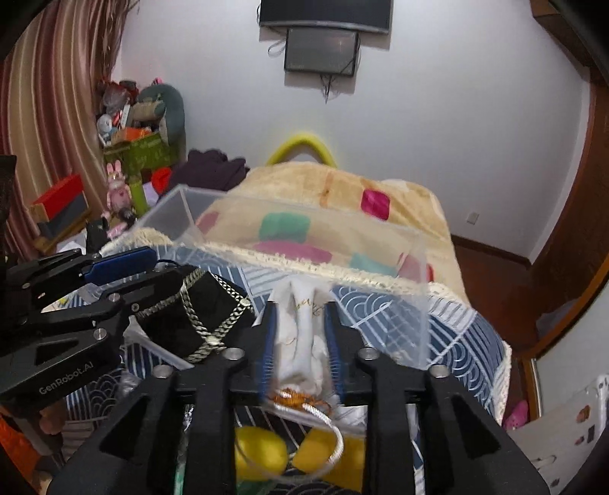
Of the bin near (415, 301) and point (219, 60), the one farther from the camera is point (219, 60).
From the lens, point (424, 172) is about 127.5 cm away.
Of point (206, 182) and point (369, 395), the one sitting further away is point (206, 182).
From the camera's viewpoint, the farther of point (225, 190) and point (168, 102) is point (168, 102).
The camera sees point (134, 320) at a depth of 12.6 cm.
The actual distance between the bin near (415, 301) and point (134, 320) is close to 19.5 cm.
